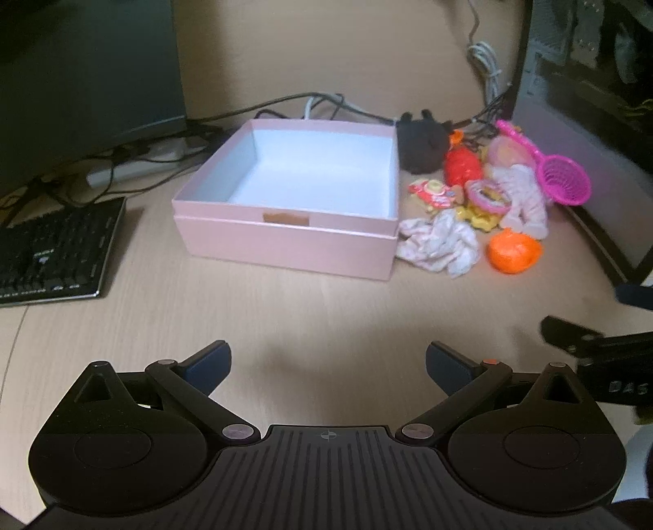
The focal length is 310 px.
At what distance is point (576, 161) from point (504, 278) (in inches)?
9.07

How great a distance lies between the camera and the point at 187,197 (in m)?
0.258

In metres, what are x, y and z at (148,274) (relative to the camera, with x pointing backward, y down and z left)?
(-0.268, 0.004, 0.180)

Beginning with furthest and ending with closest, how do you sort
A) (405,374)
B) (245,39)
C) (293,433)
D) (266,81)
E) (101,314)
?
(266,81)
(245,39)
(101,314)
(405,374)
(293,433)

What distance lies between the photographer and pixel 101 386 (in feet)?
0.239

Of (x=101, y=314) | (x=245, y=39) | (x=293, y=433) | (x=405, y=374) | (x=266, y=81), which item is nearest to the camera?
(x=293, y=433)

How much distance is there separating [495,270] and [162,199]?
1.332 ft

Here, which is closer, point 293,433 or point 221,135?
point 293,433

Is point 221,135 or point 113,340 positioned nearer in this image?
point 113,340

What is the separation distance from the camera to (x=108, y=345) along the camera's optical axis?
0.701ft

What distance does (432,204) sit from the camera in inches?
12.50

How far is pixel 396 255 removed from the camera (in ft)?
0.892

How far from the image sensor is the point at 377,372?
21.0cm

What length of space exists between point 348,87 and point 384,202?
9.18 inches

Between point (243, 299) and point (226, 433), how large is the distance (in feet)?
0.648

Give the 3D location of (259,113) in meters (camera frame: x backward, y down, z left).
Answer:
(-0.414, -0.240, 0.105)

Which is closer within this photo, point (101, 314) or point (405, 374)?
point (405, 374)

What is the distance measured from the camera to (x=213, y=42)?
1.092 ft

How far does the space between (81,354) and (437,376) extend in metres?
0.288

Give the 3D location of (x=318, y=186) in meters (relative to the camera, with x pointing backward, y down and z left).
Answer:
(-0.358, -0.101, 0.012)

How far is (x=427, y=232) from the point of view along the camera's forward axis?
26.7 cm

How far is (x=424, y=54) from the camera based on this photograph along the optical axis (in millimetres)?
390

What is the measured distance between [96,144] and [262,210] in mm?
282
